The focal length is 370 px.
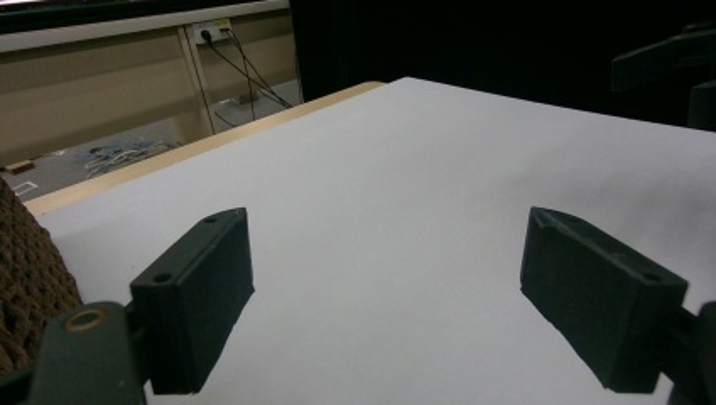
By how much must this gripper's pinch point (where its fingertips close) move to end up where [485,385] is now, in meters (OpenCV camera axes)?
(0.060, 0.095, 0.088)

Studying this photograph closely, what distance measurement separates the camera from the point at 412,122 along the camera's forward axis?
0.517 meters

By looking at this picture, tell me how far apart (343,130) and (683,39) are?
13.83 inches

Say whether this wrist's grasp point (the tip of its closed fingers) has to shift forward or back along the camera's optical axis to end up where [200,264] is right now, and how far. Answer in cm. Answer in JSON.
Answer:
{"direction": "back", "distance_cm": 4.0}

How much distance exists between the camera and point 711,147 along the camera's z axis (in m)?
0.411

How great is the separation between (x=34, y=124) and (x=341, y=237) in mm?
1528

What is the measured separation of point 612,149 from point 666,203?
10.9 cm

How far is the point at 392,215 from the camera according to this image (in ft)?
1.103

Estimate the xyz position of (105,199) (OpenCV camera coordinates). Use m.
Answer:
(-0.264, -0.002, 0.382)

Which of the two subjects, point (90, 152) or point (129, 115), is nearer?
point (129, 115)

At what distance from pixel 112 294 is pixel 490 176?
0.355 metres

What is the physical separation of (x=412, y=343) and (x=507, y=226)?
14.6 cm

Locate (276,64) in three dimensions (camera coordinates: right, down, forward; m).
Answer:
(-0.398, -0.678, 1.805)

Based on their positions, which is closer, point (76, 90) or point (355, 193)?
point (355, 193)

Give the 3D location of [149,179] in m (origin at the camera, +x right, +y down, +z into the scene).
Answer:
(-0.237, -0.025, 0.416)

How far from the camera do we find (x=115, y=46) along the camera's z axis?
1.359m

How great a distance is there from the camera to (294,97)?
1.949 m

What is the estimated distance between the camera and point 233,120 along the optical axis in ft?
6.800

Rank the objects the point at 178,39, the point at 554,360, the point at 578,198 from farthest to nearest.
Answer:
the point at 178,39, the point at 578,198, the point at 554,360

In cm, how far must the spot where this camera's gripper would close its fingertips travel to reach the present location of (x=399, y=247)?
19.0

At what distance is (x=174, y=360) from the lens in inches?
2.69

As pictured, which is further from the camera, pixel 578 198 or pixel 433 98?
pixel 433 98

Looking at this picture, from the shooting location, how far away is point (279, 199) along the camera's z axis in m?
0.367

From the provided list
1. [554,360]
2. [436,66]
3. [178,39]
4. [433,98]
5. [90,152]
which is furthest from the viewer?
[90,152]

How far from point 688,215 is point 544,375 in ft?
0.755

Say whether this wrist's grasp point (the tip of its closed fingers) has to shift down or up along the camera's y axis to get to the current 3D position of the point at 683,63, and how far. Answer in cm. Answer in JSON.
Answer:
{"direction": "up", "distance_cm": 10.2}

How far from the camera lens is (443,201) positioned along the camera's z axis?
0.351 m
